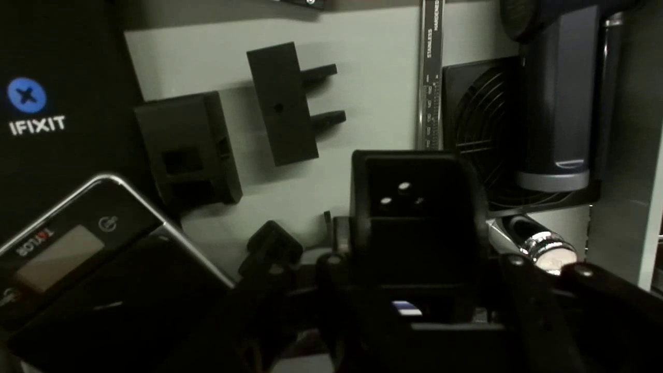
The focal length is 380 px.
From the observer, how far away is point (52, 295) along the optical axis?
0.892 ft

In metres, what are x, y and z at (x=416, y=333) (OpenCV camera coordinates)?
(0.019, 0.033, 0.086)

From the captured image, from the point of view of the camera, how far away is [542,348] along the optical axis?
79 millimetres

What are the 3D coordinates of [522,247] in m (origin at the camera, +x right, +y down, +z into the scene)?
(0.144, 0.045, 0.290)

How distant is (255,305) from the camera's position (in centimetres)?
10.0

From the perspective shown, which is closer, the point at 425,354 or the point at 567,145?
the point at 425,354

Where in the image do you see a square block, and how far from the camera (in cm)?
(182,147), 24.5 cm

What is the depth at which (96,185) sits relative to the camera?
0.251 metres

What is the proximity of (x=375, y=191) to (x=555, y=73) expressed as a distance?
17.7 centimetres

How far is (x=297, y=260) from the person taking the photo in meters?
0.312

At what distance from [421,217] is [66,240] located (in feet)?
0.802

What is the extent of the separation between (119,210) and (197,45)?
0.127 metres

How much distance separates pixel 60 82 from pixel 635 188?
0.406 meters

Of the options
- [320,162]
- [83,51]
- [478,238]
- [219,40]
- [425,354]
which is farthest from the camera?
[320,162]

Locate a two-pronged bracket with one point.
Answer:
(282, 106)

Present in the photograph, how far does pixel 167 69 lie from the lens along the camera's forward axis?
275mm

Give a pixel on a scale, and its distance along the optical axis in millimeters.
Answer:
(62, 259), 265 millimeters

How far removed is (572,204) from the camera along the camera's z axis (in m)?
0.320

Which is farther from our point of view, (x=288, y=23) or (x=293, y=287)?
(x=288, y=23)

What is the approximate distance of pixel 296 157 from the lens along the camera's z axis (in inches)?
10.35
